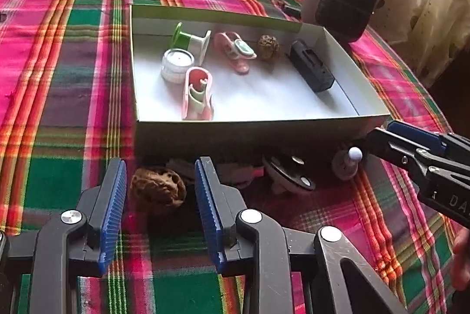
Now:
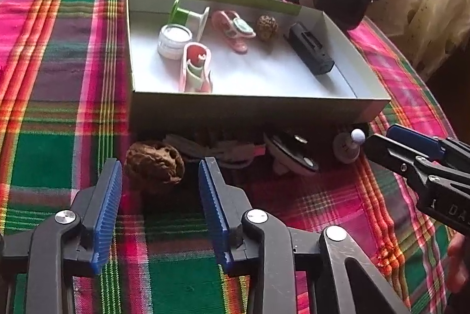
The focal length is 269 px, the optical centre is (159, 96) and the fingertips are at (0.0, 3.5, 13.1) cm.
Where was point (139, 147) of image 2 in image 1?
[144, 173]
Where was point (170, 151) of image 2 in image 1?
[172, 176]
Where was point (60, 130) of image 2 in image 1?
[69, 154]
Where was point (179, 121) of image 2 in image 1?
[181, 146]
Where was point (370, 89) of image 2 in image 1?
[371, 104]
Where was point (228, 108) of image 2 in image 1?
[228, 133]
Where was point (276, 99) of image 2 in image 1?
[276, 123]
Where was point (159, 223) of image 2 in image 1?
[162, 241]
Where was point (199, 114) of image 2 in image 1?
[200, 138]
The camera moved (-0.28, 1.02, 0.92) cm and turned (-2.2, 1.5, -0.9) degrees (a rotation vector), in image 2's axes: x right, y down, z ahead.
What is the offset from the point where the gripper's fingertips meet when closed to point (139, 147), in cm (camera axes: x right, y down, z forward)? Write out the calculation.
Same point in image 1: (144, 173)
Lens distortion: small
With the camera's turn undone = (144, 173) rotated by (2.2, -1.5, 0.9) degrees = (136, 162)
Disparity in y = 162 - 147 = 15 px
Pixels from centre = 162 - 96 = 66 px
Depth = (focal length * move down - pixels from centre * move ahead) / disparity = (269 * 1.02 - 66 * 0.92) / 15 = (274.38 - 60.72) / 15 = 213.66 / 15 = 14.2 cm
Right of the camera = (x - centre x) * depth / focal length = (139 - 159) * 14.2 / 269 = -1.1 cm
Down from the camera = (y - centre y) * depth / focal length = (147 - 96) * 14.2 / 269 = 2.7 cm
From the fingertips = (right, down, depth) - fingertips = (-1.1, 2.7, 14.2) - (0.0, 3.5, 13.1) = (-1.1, -0.8, 1.1) cm
If I closed now, would that point be between the fingertips? maybe
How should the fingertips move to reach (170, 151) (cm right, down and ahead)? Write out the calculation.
Same point in image 1: (172, 176)
Lens distortion: too large to triangulate
Estimated depth ~ 13.6 cm
Right of the camera = (x - centre x) * depth / focal length = (170 - 159) * 13.6 / 269 = 0.6 cm
Down from the camera = (y - centre y) * depth / focal length = (151 - 96) * 13.6 / 269 = 2.8 cm
From the fingertips = (right, down, depth) - fingertips = (0.6, 2.8, 13.6) - (0.0, 3.5, 13.1) = (0.6, -0.7, 0.5) cm
If I closed now, would that point be between the fingertips? maybe
